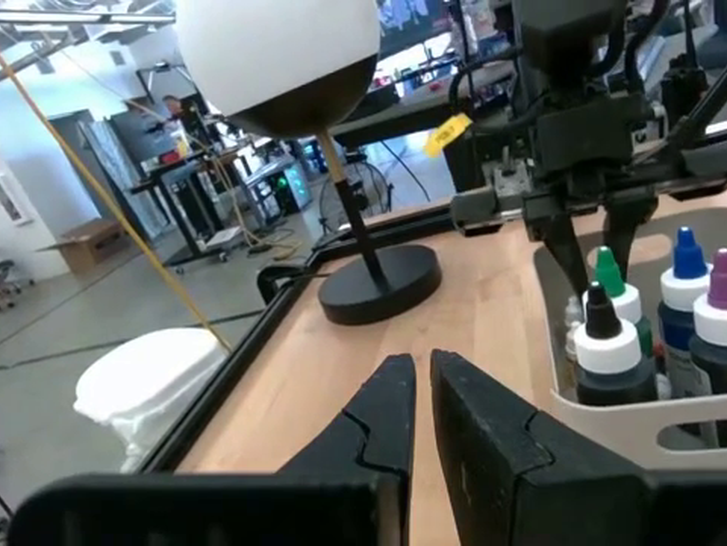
> Is it the case that the spot at pixel (184, 261) is closer to the camera than the spot at pixel (224, 26)?
No
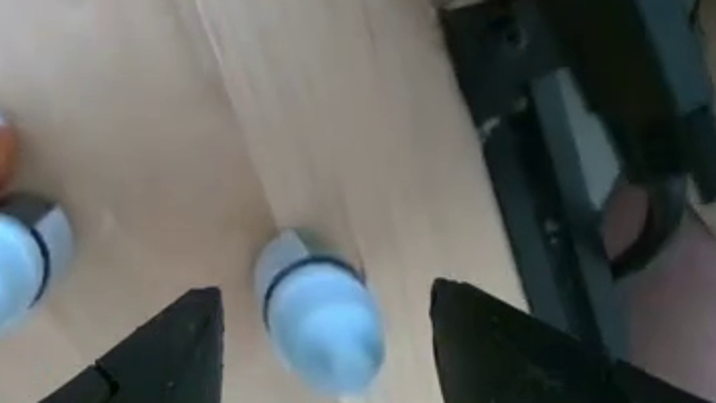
> Is it the case that the spot at pixel (77, 203) is closer to the camera than the spot at pixel (389, 345)?
Yes
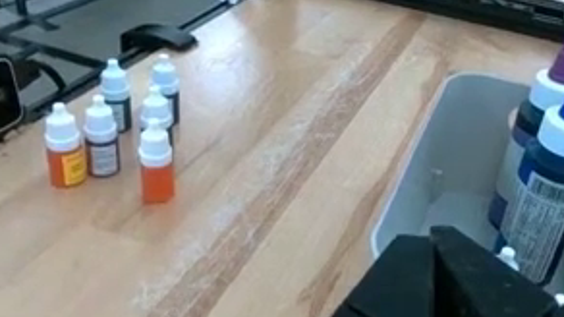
> Is it the case that the spot at pixel (470, 64) is closer to the camera than the spot at pixel (271, 248)?
No
